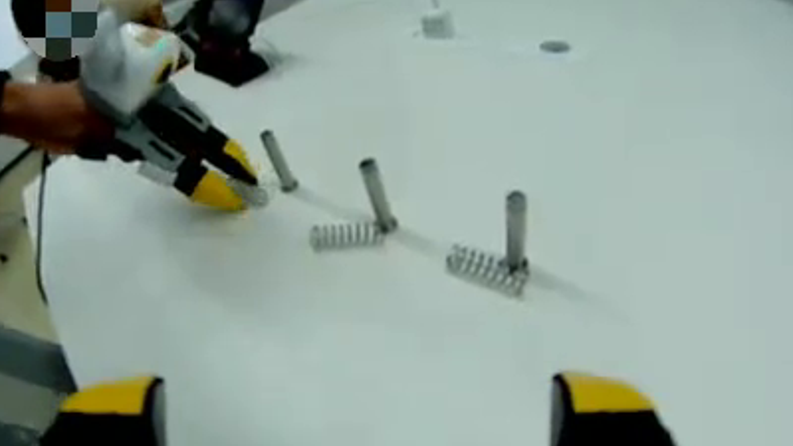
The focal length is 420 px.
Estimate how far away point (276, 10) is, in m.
3.507
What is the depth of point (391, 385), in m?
0.205
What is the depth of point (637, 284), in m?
0.205
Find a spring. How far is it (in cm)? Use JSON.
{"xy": [338, 234], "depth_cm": 29.9}
